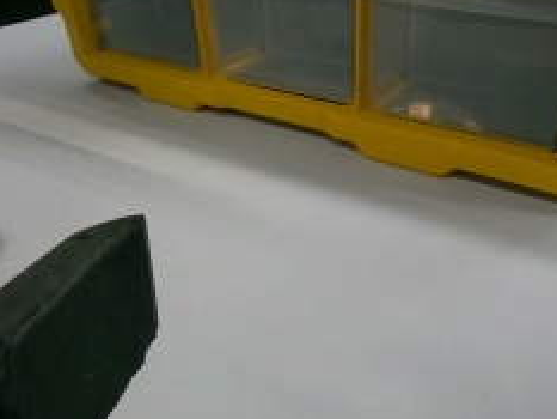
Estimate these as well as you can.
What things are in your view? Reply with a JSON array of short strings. ["yellow-framed organizer with clear drawers", "white surface", "dark gripper finger"]
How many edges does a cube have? Twelve edges.
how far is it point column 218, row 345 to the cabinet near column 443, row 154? 15.7 centimeters
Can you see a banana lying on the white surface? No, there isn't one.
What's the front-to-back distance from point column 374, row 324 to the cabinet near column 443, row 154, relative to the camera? 7.5 centimeters
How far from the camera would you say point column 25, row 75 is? 47.3 centimeters
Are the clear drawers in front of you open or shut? The clear drawers are shut.
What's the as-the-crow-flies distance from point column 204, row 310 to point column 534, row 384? 12.7 centimeters
